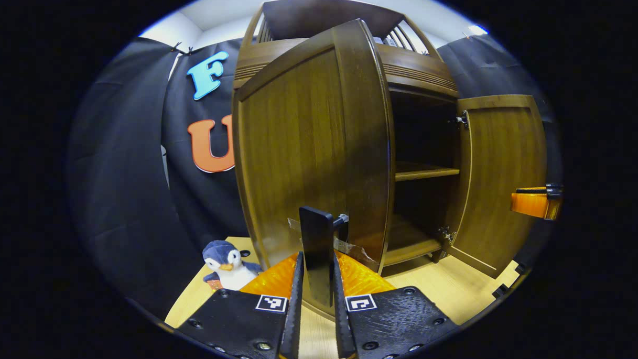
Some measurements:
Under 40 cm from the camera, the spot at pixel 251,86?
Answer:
Yes
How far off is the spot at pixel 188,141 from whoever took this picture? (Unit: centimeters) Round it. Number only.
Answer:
61
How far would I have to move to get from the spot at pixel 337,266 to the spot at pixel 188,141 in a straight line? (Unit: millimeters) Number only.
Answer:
859
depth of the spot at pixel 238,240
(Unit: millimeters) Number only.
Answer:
647
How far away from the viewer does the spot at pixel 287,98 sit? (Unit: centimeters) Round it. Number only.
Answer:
16
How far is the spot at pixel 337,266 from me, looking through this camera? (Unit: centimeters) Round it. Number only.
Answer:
11
